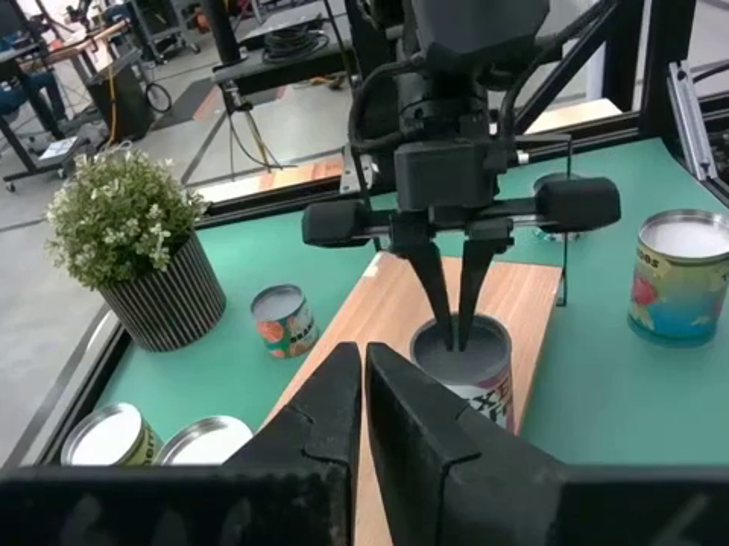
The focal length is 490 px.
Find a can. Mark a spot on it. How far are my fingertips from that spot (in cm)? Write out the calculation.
Where the fingertips would meet: at (362, 364), depth: about 11.0 cm
Can: at (688, 241), depth: about 38.0 cm
Ahead = object depth - fingertip depth = 38.0 - 11.0 = 27.0 cm
Right of the fingertips: about 28.0 cm
Down from the fingertips: about -4.7 cm
Straight-line distance = sqrt(ahead^2 + right^2 + down^2) = sqrt(27.0^2 + 28.0^2 + (-4.7)^2) = 39.2 cm
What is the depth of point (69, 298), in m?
2.674
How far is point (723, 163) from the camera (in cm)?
67.7
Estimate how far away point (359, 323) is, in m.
0.489
